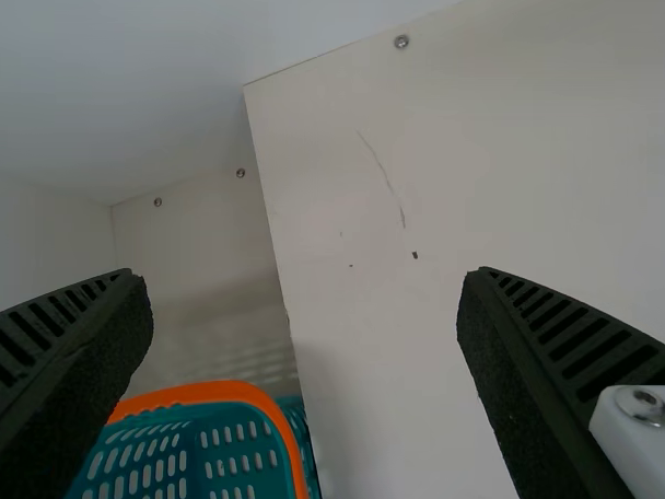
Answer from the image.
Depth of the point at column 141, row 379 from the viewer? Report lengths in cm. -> Approx. 59.8 cm
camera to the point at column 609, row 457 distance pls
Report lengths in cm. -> Approx. 6.1 cm
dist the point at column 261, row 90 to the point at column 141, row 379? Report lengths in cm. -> Approx. 42.6 cm
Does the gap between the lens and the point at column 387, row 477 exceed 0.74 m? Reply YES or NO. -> NO
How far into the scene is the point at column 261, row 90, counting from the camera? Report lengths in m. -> Approx. 0.451 m
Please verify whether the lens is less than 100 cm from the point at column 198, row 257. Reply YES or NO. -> YES
